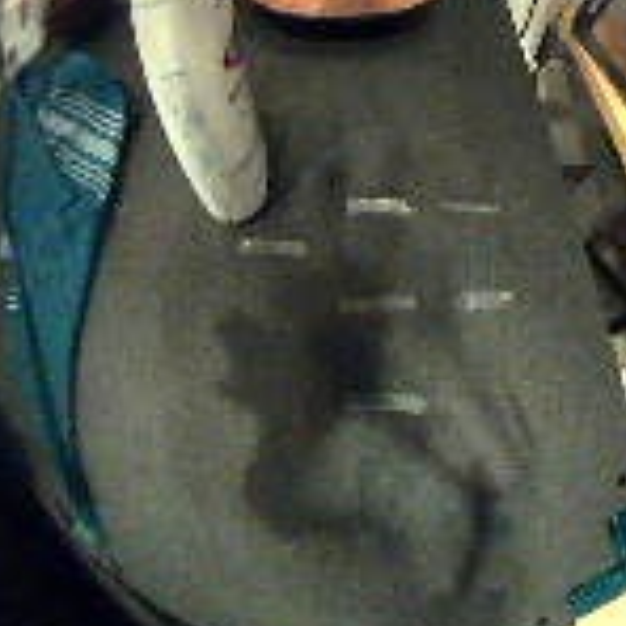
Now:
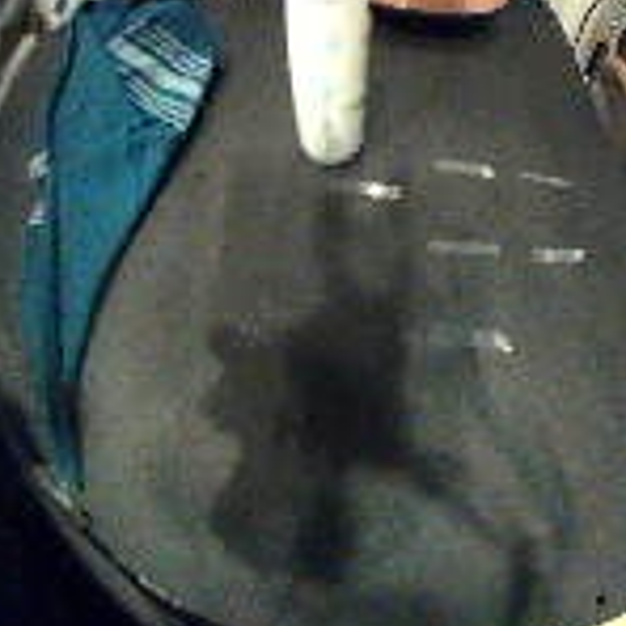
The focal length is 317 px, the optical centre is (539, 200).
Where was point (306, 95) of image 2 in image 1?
[190, 165]
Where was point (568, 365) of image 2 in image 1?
[495, 418]
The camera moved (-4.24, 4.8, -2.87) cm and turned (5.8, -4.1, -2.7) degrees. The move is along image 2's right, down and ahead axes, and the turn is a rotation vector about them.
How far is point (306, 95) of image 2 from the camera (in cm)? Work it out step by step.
Same point in image 1: (190, 165)
Lens distortion: too large to triangulate
Depth ≈ 15.9 cm
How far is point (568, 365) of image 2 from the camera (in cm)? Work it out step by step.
Same point in image 1: (495, 418)
Lens distortion: too large to triangulate
Depth ≈ 19.4 cm
